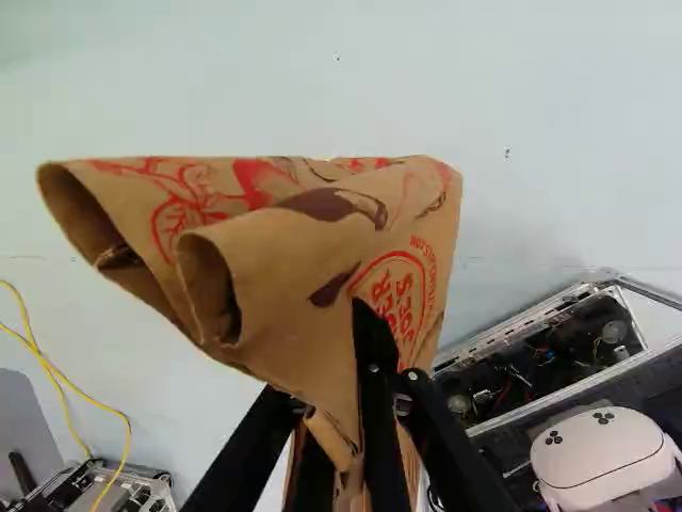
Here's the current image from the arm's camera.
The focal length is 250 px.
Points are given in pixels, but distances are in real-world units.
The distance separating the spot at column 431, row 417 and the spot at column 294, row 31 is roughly 33.0 inches.
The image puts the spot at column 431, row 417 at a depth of 4.1 inches.
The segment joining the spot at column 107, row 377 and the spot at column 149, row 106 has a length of 42.1 inches.
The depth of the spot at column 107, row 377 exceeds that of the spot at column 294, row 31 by 16.8 inches.
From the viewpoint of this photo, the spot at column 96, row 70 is 28.2 inches away.
